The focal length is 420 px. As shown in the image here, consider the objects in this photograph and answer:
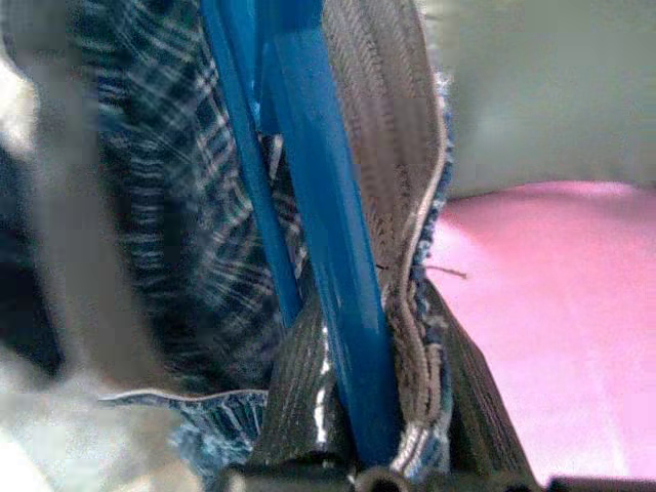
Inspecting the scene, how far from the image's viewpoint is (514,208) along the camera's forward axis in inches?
15.70

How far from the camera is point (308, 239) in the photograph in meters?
0.064

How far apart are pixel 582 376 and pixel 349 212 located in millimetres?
378

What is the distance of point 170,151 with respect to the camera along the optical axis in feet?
0.584

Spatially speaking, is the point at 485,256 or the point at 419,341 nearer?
the point at 419,341

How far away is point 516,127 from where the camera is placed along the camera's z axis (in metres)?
0.350

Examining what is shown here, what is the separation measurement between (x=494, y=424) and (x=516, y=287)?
1.087 feet

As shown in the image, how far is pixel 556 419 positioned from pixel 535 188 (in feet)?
0.680

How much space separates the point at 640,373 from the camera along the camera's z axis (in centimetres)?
36.9

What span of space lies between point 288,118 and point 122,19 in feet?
0.456

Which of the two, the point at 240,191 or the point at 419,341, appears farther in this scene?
the point at 240,191

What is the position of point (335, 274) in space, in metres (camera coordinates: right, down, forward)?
(0.001, 0.005, 0.062)

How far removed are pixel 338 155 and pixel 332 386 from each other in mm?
35

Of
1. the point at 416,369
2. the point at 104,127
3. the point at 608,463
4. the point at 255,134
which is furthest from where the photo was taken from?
the point at 608,463

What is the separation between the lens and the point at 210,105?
15.9 centimetres

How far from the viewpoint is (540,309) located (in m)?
0.362

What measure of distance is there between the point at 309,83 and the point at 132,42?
0.449 ft

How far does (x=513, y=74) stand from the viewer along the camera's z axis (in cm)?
33.7

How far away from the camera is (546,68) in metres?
0.341

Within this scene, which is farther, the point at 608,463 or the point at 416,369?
the point at 608,463

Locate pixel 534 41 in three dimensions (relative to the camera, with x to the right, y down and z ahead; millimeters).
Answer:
(168, -164, 338)

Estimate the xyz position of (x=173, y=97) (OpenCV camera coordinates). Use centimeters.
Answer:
(-6.3, -5.9, 16.8)

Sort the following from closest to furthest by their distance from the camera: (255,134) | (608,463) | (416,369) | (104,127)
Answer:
(416,369) < (255,134) < (104,127) < (608,463)
